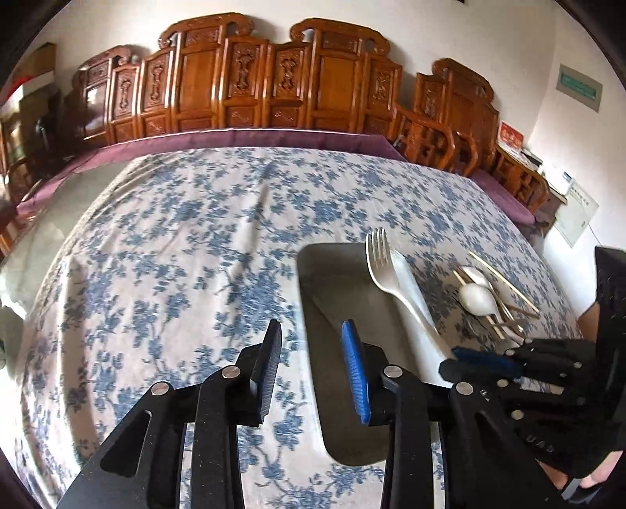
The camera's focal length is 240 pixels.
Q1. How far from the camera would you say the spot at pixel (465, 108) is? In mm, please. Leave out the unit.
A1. 1029

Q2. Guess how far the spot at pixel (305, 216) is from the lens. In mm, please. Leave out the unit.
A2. 373

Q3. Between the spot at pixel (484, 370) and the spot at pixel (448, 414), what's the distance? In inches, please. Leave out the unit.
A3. 3.3

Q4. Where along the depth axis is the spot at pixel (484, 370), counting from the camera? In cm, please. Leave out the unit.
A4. 11.5

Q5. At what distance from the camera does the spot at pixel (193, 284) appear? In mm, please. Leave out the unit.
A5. 260

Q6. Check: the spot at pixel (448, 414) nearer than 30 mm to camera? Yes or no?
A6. No

